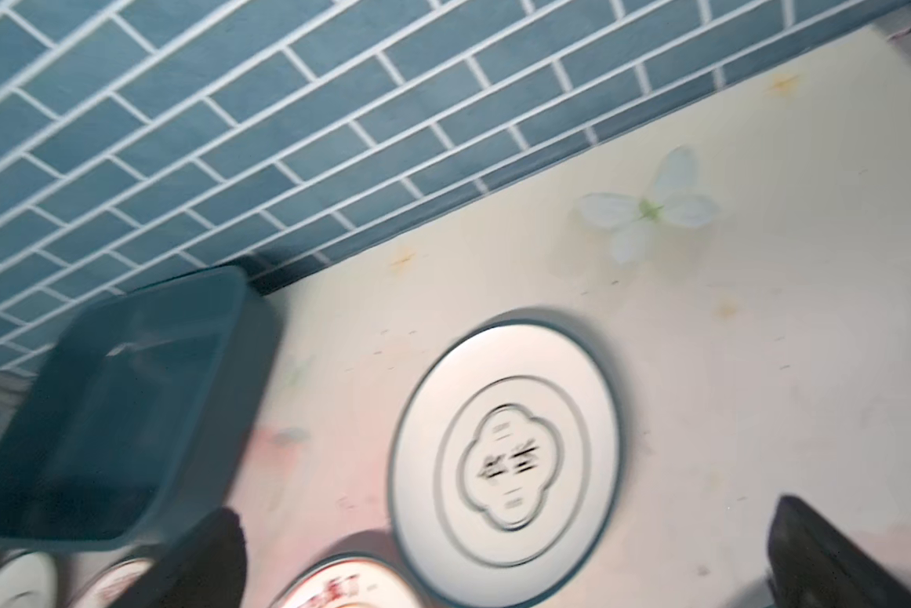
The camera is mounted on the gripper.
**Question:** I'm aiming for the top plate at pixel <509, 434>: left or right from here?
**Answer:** right

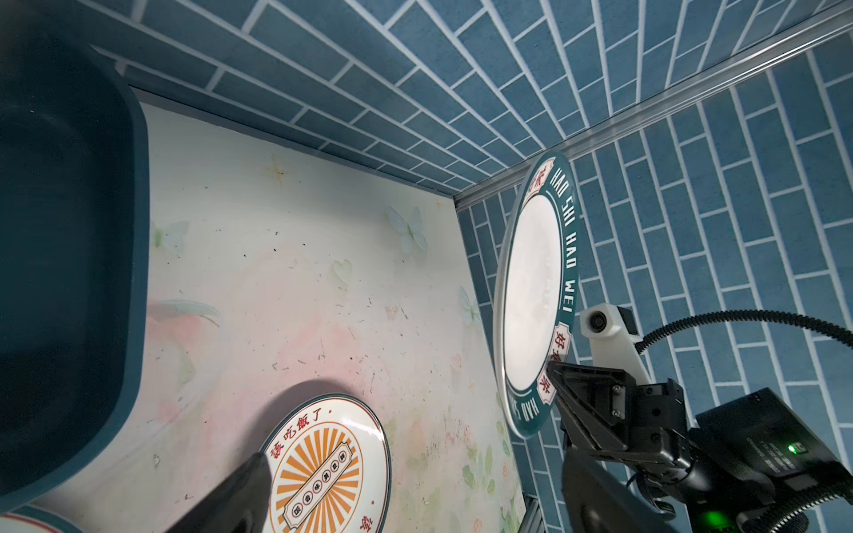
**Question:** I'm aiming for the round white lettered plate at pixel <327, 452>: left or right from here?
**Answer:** left

